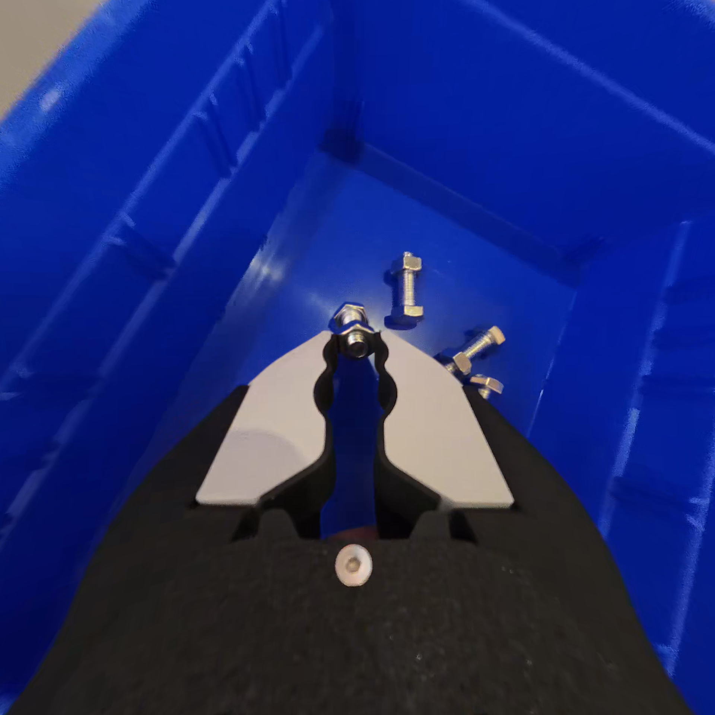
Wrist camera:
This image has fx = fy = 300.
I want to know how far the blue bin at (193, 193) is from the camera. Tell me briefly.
Approximately 10.4 centimeters.
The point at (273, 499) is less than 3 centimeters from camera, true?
Nope
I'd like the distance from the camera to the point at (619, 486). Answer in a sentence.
That's 12.3 centimeters.
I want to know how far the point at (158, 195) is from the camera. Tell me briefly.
Roughly 9.1 centimeters from the viewpoint.
